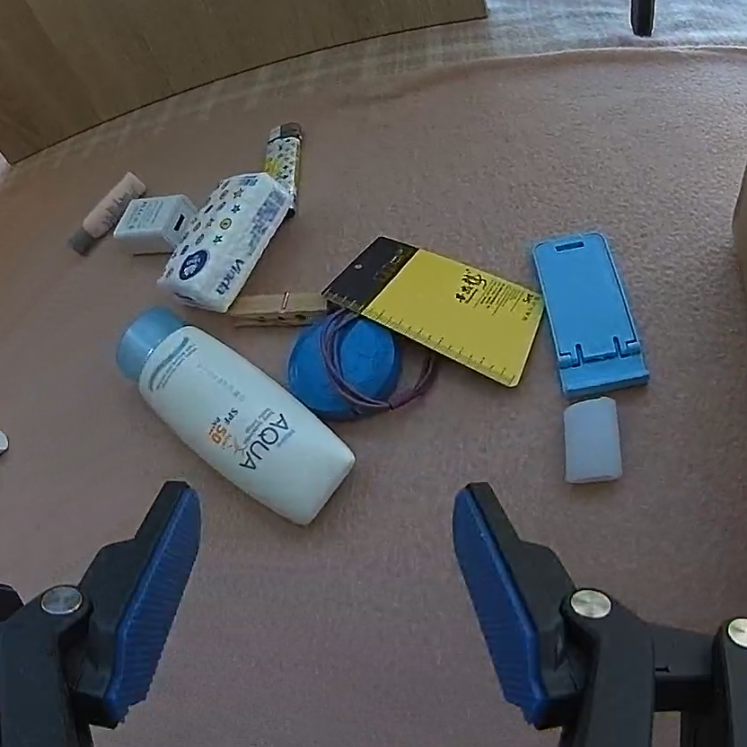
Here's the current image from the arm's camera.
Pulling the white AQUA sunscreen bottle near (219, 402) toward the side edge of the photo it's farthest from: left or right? right
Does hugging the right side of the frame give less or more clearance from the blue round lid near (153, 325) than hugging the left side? more
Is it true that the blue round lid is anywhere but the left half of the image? no
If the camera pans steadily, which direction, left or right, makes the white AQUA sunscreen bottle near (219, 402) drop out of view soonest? right
